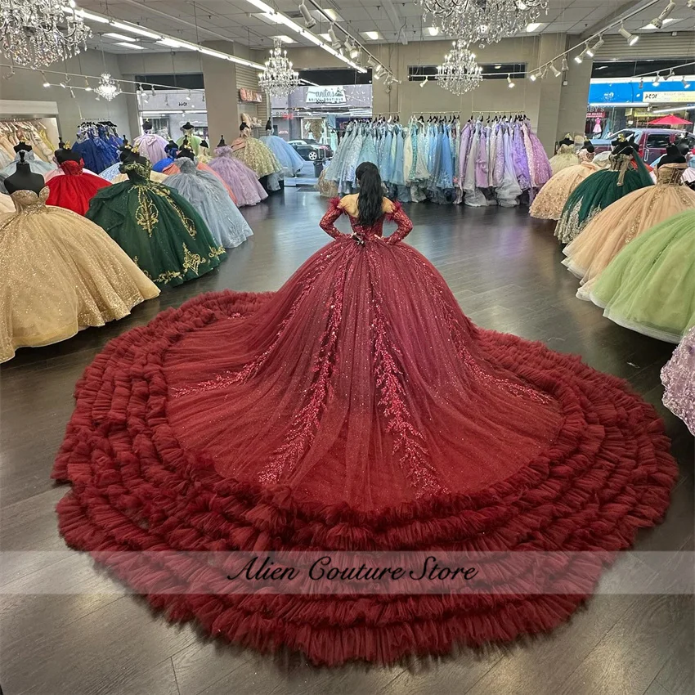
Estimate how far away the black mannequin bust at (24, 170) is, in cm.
355.5
